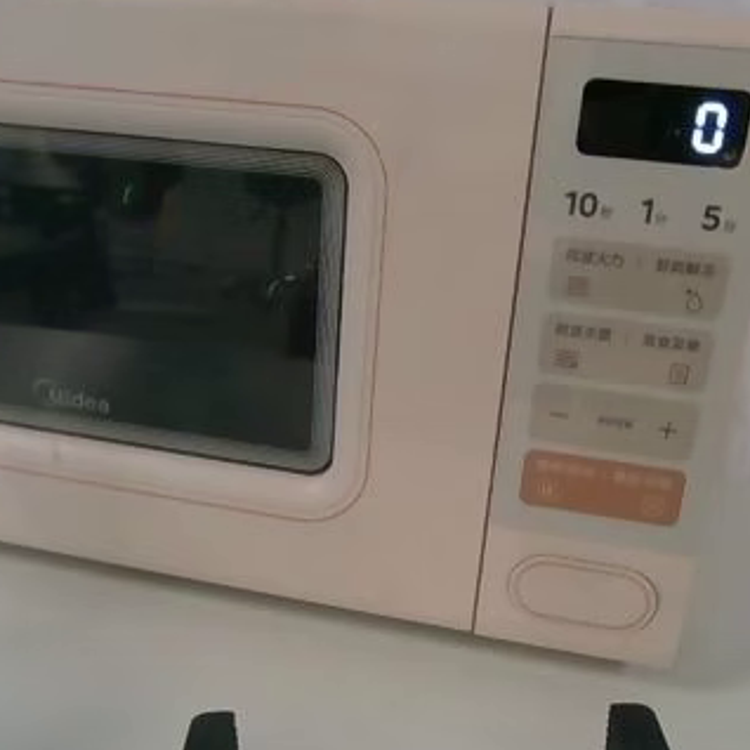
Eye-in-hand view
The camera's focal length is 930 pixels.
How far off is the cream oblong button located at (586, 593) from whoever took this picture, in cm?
36.4

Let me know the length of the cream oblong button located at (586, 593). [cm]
5.7

